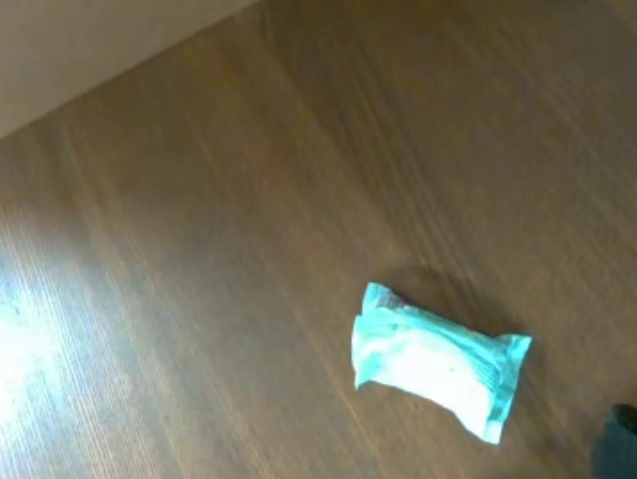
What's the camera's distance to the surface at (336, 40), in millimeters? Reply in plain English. Seen from the camera, the surface at (336, 40) lies at a depth of 529 mm.
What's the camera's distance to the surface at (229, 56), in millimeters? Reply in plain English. Seen from the camera, the surface at (229, 56) lies at a depth of 535 mm.
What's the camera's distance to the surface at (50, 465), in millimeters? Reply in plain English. Seen from the camera, the surface at (50, 465) lies at a depth of 429 mm.
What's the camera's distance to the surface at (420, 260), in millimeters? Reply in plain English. Seen from the camera, the surface at (420, 260) lies at a depth of 452 mm.
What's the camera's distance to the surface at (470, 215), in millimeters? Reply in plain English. Seen from the camera, the surface at (470, 215) lies at a depth of 459 mm.
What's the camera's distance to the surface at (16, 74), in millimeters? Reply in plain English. Seen from the camera, the surface at (16, 74) lies at a depth of 479 mm.
